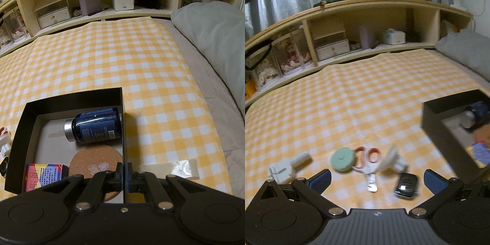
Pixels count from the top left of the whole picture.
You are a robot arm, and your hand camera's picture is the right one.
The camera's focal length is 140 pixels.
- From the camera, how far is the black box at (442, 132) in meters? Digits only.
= 0.221
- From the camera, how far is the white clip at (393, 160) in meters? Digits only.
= 0.215
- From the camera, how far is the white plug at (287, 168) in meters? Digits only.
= 0.242
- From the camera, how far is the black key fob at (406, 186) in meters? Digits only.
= 0.203
